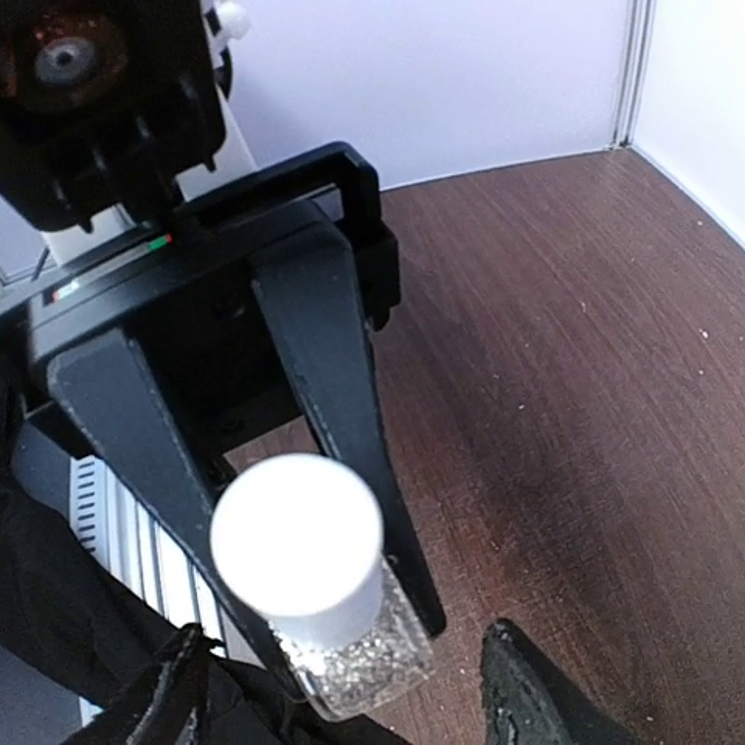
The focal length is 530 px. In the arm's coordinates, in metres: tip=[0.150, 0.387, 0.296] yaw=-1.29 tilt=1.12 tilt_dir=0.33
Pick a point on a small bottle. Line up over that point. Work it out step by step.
Small bottle: at (297, 520)
Where the gripper would land: (346, 650)
Offset right in the picture ~ 0.002 m
Offset up in the picture ~ 0.001 m
Picture right, in the arm's axes = (cos(yaw), sin(yaw)) = (cos(-1.29), sin(-1.29)) = (0.277, -0.961)
Picture up, in the arm's axes = (-sin(yaw), cos(yaw)) = (0.961, 0.277)
Move = offset right * picture right + offset up * picture up = 0.002 * (0.277, -0.961) + 0.001 * (0.961, 0.277) = (0.002, -0.002) m
New position = tip + move = (0.150, 0.387) + (0.002, -0.002) = (0.152, 0.385) m
Length of the move = sqrt(0.002**2 + (-0.002)**2) = 0.003 m
Lined up already (within 0.02 m)? 0.003 < 0.02, so yes
